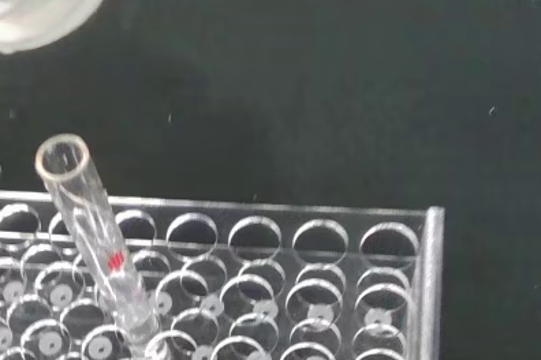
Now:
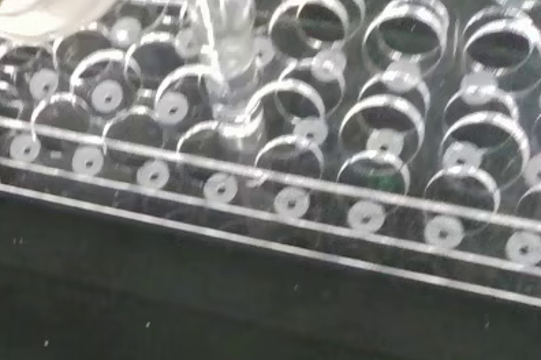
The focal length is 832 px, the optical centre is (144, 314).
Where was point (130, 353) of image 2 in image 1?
out of view
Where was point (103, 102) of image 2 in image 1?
[47, 348]
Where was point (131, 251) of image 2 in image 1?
out of view
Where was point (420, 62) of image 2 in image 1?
[275, 302]
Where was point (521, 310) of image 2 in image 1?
out of view
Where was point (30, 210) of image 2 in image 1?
out of view
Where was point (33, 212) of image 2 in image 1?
out of view
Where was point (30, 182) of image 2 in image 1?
out of view
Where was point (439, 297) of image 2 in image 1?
out of view
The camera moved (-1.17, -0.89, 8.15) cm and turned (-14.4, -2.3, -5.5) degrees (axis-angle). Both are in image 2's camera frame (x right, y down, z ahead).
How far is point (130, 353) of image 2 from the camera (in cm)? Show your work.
Match in image 1: out of view, so can't triangulate
Depth ≈ 27.5 cm
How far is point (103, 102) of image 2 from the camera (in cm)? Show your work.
Match in image 1: (47, 348)
Lens distortion: small
Corrected for the turn = (47, 348) rotated by (14.4, 2.3, 5.5) degrees = (86, 129)
Parallax in y = 129 - 102 = 27 px
Pixels from centre = 129 - 314 = -185 px
Depth = (focal length × move down - pixels from centre × move ahead) / parallax = (832 × (-0.89) - (-185) × 8.15) / 27 = (-740.48 - (-1507.75)) / 27 = 767.27 / 27 = 28.4 cm
